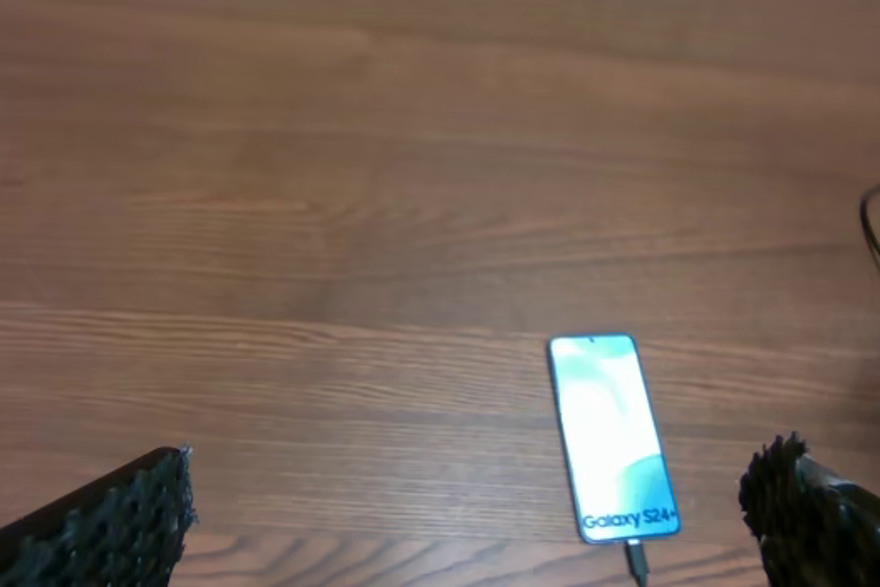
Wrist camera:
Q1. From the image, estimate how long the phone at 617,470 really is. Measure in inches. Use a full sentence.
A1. The actual length of the phone at 617,470 is close to 6.2 inches.

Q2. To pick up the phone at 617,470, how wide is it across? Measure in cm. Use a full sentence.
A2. The phone at 617,470 has a width of 7.6 centimeters.

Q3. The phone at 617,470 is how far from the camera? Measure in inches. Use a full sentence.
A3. The phone at 617,470 is at a depth of 16.1 inches.

